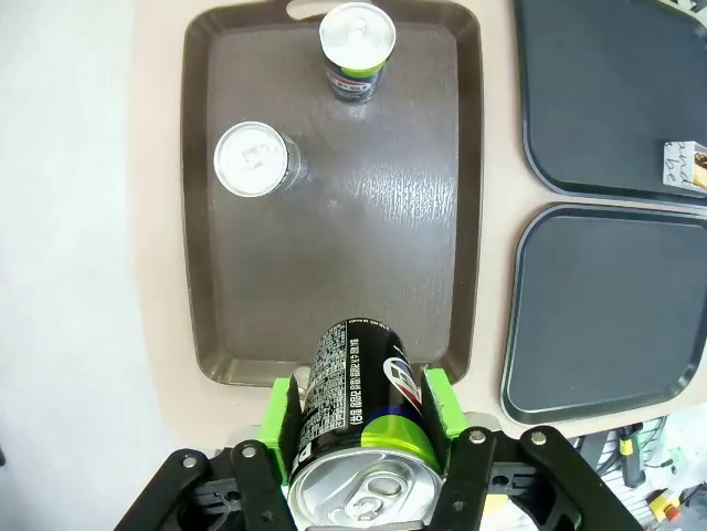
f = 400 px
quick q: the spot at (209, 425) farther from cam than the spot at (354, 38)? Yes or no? Yes.
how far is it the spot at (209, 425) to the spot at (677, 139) It comes to 26.9 in.
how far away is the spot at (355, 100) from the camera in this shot Roughly 13.2 in from the viewpoint.
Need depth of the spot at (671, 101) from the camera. Roughly 13.5 in from the viewpoint.
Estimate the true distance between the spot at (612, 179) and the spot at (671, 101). Somewhere around 5.9 in.
